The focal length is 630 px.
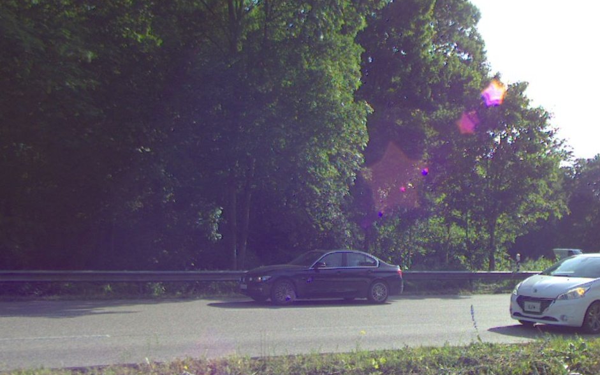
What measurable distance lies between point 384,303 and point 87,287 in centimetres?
819

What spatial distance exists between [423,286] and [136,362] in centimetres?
1642

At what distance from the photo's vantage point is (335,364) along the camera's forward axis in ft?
20.7

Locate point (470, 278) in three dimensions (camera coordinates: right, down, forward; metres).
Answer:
(6.33, 3.24, 22.85)

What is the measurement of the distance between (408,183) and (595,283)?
79.3 ft

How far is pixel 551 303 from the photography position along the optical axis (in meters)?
11.8

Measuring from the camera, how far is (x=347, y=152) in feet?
74.4

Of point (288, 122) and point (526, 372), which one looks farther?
point (288, 122)

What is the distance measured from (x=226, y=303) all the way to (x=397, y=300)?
15.8ft

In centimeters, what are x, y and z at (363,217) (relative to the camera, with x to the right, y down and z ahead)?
(349, 156, 3415)

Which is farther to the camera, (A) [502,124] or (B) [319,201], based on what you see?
(A) [502,124]

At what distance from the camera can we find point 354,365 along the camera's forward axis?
6400 millimetres

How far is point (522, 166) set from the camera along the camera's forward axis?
26474 mm

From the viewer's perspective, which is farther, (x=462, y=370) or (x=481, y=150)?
(x=481, y=150)

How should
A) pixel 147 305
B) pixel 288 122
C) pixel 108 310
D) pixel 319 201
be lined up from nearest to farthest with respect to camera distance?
pixel 108 310 → pixel 147 305 → pixel 288 122 → pixel 319 201

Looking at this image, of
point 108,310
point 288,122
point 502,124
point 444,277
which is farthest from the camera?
point 502,124

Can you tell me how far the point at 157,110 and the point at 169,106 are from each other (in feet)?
1.91

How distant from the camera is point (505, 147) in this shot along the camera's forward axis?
87.2 feet

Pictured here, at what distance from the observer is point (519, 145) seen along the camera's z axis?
94.0ft

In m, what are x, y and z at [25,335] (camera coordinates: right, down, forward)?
(-3.75, 1.96, 8.64)

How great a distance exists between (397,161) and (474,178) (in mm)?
9083

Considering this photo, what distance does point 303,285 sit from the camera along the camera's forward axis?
52.3ft

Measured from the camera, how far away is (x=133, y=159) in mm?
22393
